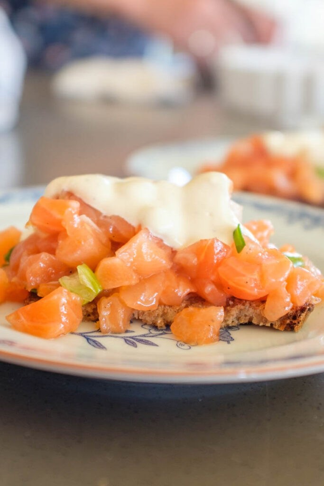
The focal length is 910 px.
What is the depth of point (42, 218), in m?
0.362
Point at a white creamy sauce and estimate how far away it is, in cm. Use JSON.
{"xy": [162, 204], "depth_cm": 36.1}
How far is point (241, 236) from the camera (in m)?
0.353
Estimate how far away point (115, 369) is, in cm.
28.7
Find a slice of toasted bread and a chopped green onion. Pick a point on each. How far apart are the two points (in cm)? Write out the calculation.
Slice of toasted bread: pixel (230, 314), depth ≈ 34.8 cm
Chopped green onion: pixel (82, 283), depth ≈ 34.7 cm
Difference in the image plane ≈ 5.8 cm
Depth difference = 34.8 - 34.7 = 0.1 cm
Distance = sqrt(difference in the image plane^2 + depth difference^2) = sqrt(5.8^2 + 0.1^2) = 5.8 cm
